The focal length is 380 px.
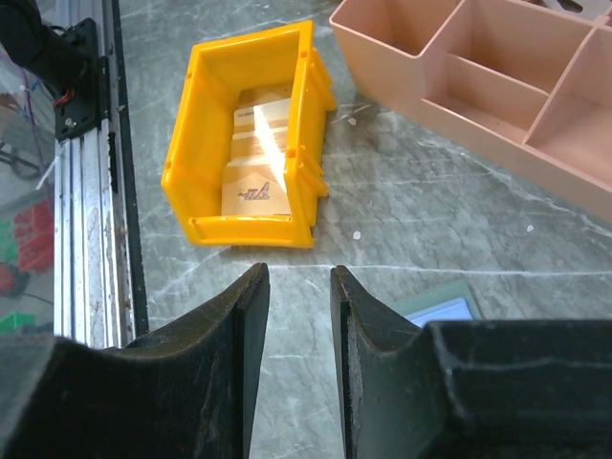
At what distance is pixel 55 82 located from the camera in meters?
0.50

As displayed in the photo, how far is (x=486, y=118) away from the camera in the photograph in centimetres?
29.8

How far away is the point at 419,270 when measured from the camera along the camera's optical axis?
295 mm

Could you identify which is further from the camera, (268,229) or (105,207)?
(105,207)

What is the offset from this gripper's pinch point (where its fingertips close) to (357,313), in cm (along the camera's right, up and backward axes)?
(1.4, -0.4, 5.8)

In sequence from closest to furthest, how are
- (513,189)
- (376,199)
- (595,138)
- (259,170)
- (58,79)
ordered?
(595,138)
(513,189)
(376,199)
(259,170)
(58,79)

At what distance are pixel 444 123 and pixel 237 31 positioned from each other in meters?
0.29

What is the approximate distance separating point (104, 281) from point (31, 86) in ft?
1.18

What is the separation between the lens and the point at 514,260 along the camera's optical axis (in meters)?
0.27

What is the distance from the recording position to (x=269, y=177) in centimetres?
34.6

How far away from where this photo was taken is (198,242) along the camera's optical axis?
33.5 cm

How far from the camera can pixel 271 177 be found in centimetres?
34.5

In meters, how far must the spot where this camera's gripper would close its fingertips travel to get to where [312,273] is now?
0.18

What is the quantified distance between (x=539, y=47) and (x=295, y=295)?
25.6 centimetres

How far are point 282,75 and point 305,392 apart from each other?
28.3 centimetres

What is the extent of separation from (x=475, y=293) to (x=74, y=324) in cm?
40.0

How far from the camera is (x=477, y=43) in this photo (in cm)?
28.1

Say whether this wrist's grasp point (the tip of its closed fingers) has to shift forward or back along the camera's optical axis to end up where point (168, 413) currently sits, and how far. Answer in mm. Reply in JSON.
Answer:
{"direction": "back", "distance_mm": 93}

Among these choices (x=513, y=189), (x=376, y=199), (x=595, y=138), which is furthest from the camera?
(x=376, y=199)

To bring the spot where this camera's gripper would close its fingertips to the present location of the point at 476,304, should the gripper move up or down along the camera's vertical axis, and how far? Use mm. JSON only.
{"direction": "down", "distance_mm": 40}

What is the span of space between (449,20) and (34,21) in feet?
1.61

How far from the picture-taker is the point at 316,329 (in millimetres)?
309

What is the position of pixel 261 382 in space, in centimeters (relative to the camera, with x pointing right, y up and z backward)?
(-4.3, -12.9, -31.2)

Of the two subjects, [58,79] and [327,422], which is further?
[58,79]

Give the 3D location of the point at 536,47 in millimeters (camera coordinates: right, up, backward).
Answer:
(150, 121, -250)

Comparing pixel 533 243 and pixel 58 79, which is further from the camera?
pixel 58 79

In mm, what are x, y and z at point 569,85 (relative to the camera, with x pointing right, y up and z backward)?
(168, 93, -244)
